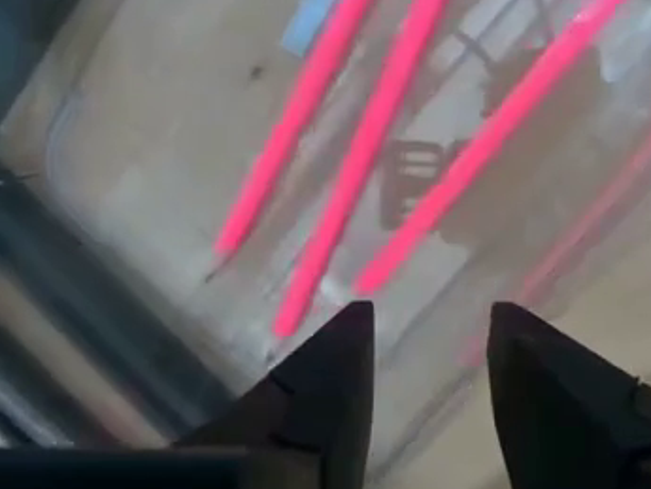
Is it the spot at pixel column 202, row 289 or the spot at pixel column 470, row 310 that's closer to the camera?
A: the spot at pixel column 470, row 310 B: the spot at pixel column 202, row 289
A
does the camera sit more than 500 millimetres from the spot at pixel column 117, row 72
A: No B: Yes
A
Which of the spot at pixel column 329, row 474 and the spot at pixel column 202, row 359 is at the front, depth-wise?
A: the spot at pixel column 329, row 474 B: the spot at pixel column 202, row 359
A
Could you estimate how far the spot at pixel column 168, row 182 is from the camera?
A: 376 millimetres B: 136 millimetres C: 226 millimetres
C
